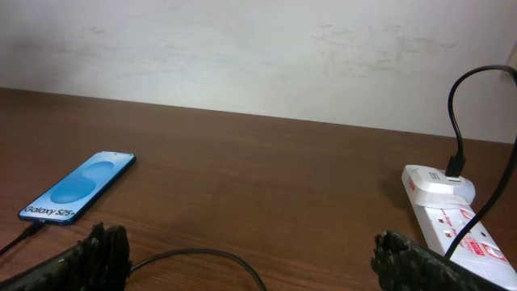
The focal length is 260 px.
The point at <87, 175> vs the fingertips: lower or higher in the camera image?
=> Higher.
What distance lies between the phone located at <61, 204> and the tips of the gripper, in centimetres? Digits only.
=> 35.3
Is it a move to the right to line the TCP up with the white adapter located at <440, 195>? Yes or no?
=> Yes.
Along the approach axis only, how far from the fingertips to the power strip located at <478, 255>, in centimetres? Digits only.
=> 12.7
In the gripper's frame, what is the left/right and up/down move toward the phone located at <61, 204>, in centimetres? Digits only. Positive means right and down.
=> -25.4, 14.1
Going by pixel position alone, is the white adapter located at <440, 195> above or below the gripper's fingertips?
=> Above.
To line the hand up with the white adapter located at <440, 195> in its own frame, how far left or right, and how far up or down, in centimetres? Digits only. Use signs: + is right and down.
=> 22.5, 11.8
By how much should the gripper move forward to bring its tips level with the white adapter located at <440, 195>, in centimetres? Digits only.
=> 19.4
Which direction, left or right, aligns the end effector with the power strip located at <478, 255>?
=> right
